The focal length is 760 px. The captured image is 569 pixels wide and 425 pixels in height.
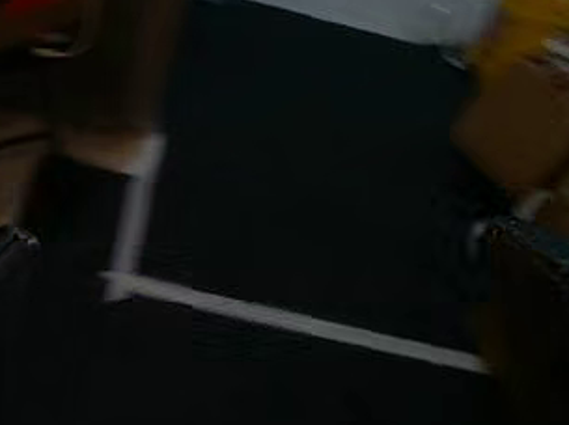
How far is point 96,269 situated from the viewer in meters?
1.163

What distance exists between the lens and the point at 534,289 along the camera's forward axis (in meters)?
0.098

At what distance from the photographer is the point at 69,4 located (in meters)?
0.939

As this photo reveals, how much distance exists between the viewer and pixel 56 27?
3.091ft
